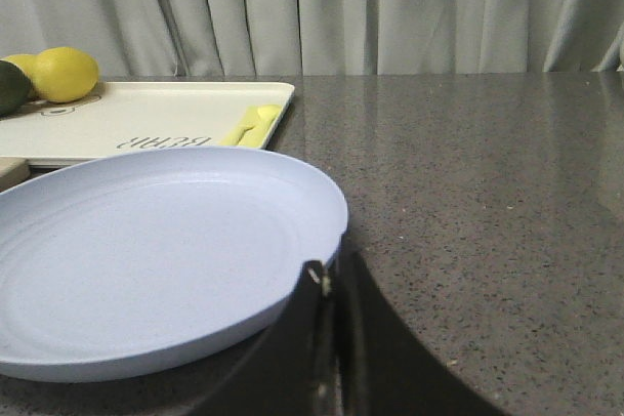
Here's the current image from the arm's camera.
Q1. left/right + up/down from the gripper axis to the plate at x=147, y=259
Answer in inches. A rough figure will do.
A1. left by 4 inches and down by 4 inches

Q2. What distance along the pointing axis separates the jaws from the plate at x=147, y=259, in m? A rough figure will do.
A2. 0.16 meters

